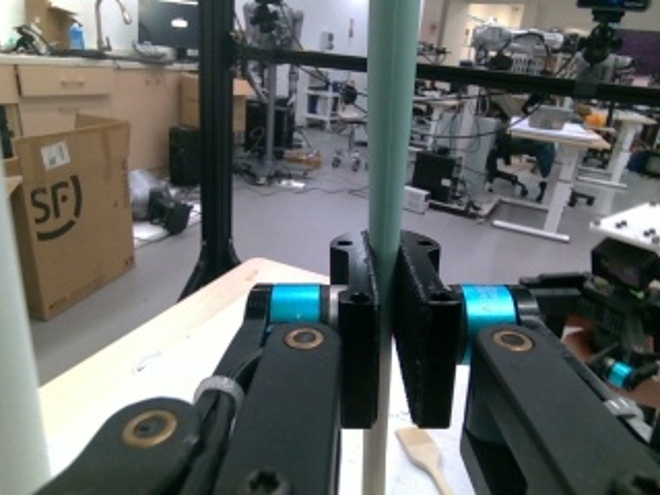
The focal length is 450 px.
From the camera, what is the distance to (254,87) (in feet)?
10.752

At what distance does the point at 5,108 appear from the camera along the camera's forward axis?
87.76 inches

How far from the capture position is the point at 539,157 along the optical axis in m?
3.575

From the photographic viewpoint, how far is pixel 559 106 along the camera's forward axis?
3.029 metres

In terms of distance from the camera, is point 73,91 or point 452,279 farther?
point 73,91

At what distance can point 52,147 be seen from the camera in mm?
1495

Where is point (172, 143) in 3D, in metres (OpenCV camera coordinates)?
(-1.099, -0.727, 3.123)

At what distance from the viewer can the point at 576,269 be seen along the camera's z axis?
8.148 feet

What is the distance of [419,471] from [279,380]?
0.420 metres

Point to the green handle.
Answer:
(390,155)

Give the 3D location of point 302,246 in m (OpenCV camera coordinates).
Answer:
(-0.148, -0.005, 2.412)

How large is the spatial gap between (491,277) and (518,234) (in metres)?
0.822

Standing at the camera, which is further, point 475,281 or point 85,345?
point 475,281

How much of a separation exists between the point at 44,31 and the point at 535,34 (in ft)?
9.441

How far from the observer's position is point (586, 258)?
2654mm

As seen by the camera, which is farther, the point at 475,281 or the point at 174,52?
the point at 174,52

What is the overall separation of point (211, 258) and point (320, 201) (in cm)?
171.1

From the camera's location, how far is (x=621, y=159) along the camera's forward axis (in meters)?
4.311
